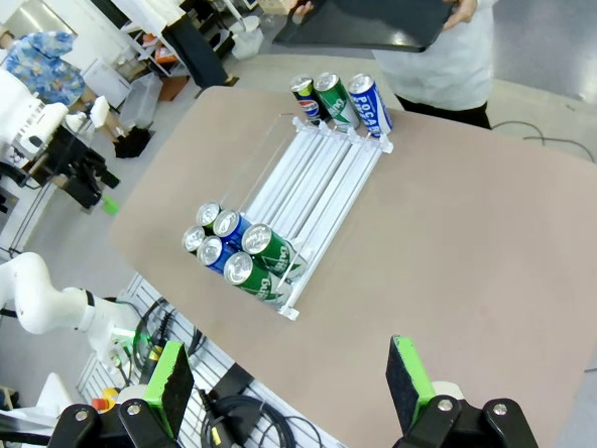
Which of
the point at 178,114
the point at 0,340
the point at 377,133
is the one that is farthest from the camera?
the point at 0,340

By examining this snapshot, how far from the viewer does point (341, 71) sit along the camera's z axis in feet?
7.292

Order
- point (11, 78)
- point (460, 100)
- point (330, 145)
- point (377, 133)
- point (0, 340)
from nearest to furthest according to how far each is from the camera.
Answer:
point (11, 78) < point (377, 133) < point (330, 145) < point (460, 100) < point (0, 340)

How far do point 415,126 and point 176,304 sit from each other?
0.628 meters

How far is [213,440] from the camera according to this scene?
0.692m

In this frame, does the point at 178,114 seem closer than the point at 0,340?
Yes

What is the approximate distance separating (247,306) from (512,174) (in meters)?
0.539

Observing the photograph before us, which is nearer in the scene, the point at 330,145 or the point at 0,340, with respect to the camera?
the point at 330,145

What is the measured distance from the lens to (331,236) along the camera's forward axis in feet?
2.163

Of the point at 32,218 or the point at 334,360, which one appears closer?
the point at 334,360

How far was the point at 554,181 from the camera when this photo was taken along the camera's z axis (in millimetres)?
511

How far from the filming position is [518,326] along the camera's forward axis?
1.482 feet

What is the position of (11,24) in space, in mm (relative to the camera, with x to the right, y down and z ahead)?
(-3054, -2150, 2617)

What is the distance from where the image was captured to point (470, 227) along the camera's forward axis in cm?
55.3

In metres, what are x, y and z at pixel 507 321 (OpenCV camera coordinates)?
(0.305, 0.140, 0.463)

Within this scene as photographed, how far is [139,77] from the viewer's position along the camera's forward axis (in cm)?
358.6

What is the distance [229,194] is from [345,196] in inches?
11.62

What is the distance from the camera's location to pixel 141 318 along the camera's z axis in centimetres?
97.1

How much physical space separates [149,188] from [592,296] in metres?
1.091

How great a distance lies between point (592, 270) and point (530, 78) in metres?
1.641

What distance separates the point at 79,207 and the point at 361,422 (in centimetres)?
354.6

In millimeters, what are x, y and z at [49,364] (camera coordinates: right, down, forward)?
(-2063, 1156, 2400)

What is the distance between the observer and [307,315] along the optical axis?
0.618m
